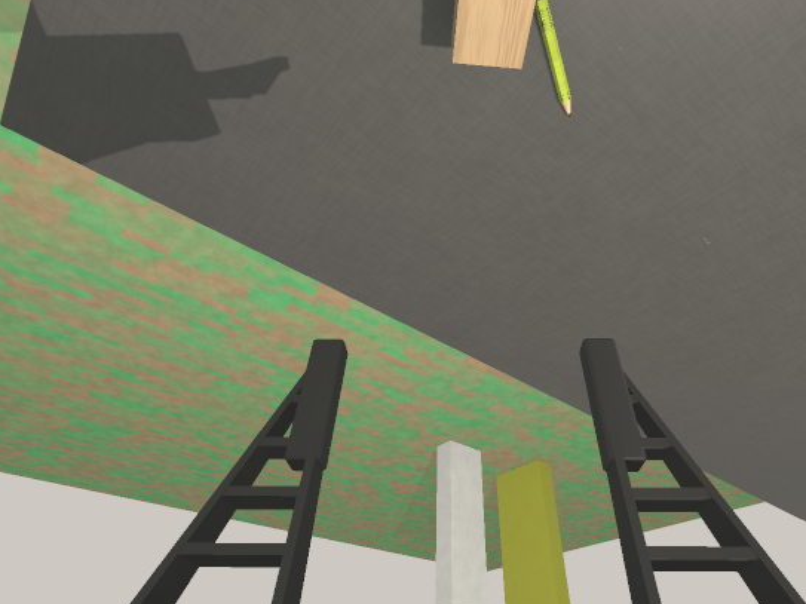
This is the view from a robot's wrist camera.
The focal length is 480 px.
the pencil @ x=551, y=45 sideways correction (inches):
2.6 to the right
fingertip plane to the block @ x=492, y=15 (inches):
9.4
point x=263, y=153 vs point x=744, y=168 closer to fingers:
point x=263, y=153
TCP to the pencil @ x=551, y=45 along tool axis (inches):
11.0
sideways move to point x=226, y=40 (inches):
6.8 to the left
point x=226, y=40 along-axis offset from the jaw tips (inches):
11.1
